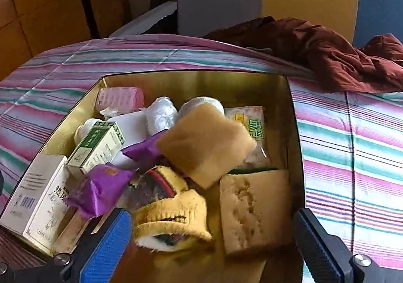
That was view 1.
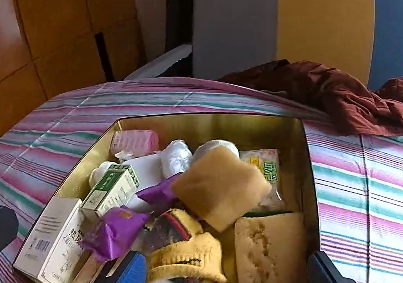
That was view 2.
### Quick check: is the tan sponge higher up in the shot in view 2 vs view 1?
no

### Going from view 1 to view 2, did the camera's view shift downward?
no

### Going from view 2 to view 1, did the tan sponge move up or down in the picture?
up

